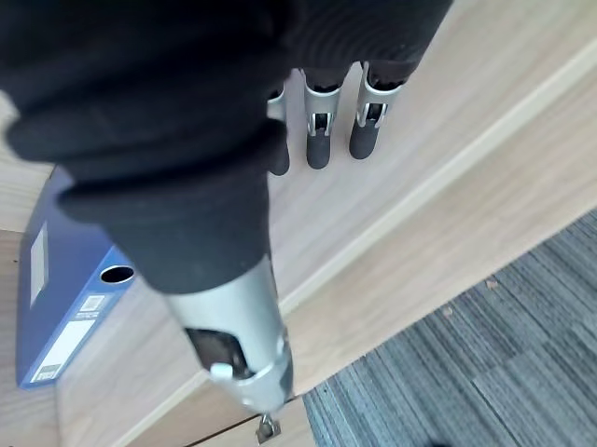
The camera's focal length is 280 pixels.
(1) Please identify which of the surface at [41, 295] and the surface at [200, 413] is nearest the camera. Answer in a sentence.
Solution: The surface at [41, 295] is closest.
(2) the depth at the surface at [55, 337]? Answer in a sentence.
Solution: The depth is 26.8 cm.
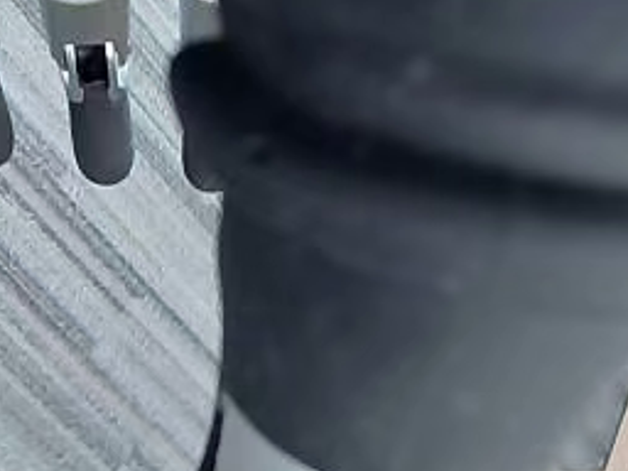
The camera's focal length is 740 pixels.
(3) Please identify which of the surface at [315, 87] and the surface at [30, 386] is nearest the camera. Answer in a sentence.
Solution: The surface at [315, 87] is closest.
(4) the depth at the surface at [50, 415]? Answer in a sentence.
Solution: The depth is 58.3 cm.
